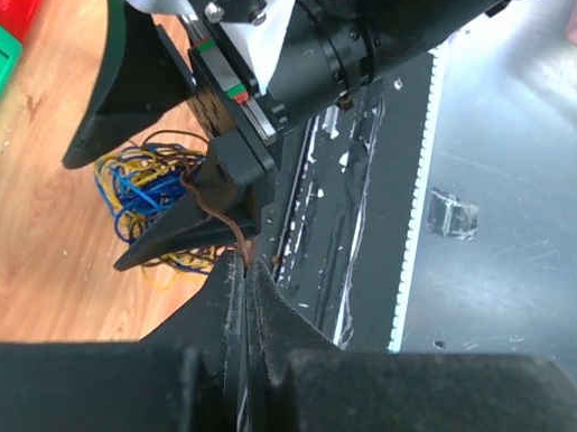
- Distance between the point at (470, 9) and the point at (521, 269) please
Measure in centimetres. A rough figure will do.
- Looks like 42 cm.
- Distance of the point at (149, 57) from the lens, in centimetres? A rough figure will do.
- Close to 23 cm.
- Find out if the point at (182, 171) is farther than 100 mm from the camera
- yes
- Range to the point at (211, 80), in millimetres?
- About 179 mm.
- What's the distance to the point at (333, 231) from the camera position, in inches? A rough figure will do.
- It's roughly 18 in from the lens.
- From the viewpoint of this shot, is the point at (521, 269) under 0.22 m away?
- no
